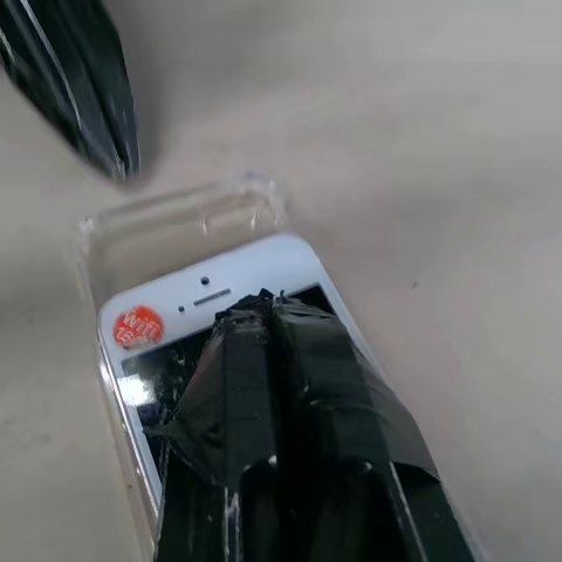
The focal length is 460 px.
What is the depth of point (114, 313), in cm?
11.5
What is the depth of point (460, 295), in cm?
12.4
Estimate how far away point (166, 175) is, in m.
0.14
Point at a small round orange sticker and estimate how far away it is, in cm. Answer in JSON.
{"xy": [137, 326], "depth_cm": 11.4}
